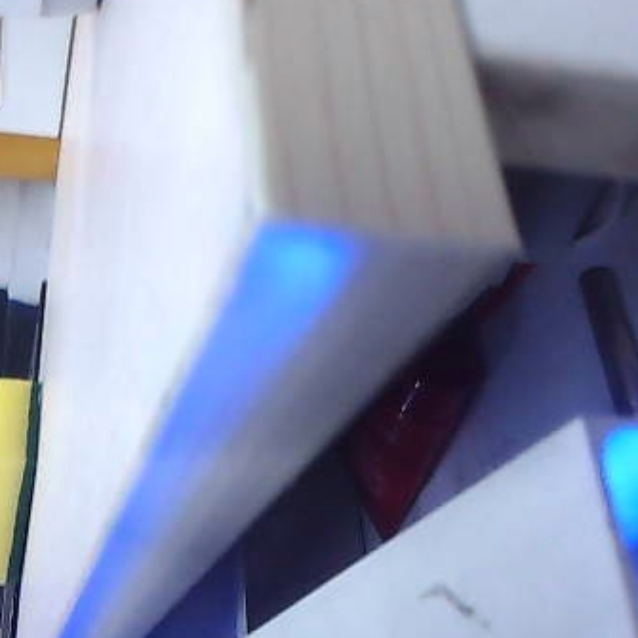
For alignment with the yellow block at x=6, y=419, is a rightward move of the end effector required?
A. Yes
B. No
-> B. No
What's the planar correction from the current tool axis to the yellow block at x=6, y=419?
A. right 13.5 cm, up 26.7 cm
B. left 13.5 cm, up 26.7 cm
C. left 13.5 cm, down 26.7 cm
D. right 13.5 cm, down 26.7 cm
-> C. left 13.5 cm, down 26.7 cm
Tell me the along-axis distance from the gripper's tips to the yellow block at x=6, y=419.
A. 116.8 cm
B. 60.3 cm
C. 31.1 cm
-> C. 31.1 cm
